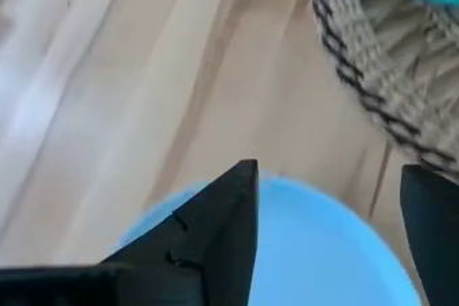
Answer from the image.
How far must the end effector travel sideways and vertically to aim directly at the light-blue plate at column 306, row 283 (centimetres)? left: 0.5cm; down: 11.2cm
